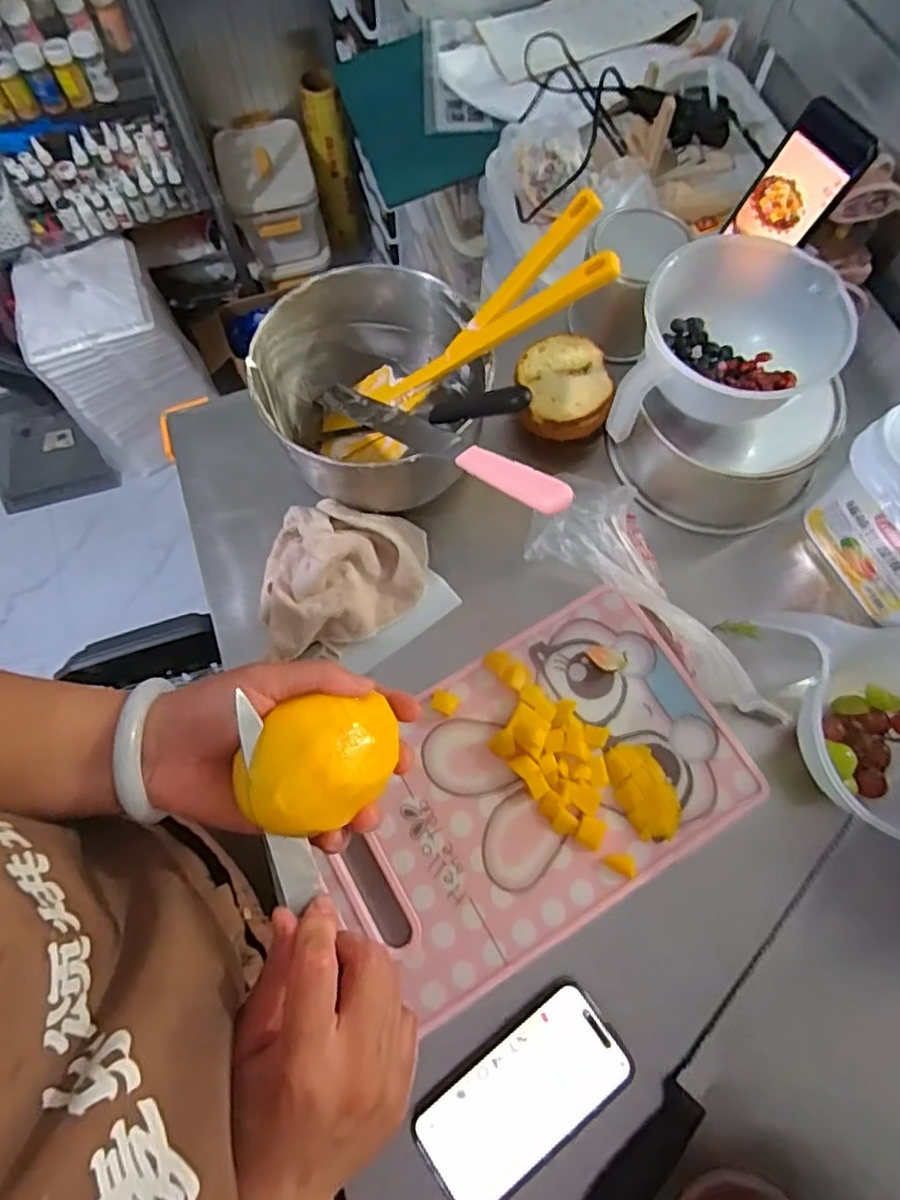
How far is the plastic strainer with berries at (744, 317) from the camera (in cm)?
54.1
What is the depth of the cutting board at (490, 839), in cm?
53.8
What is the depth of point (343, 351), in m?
0.532
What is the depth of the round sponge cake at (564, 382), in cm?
64.1
